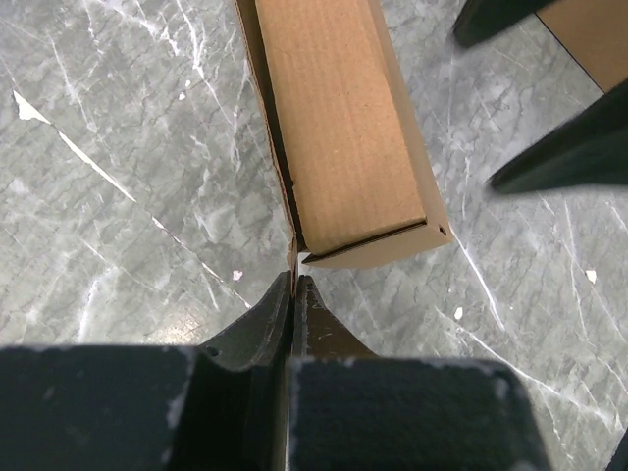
Prompt: The point at (287,205) and the point at (195,204): distance, in mm? Number only.
Response: 103

Prompt: The point at (607,118) and the point at (147,292): distance, in mm? Number only.
Response: 219

Prompt: The point at (554,398) and the point at (138,161): distance, in mm? Number only.
Response: 303

Prompt: Find the distance between the point at (607,118) and the camera. (Unit: mm) Number only.
Response: 98

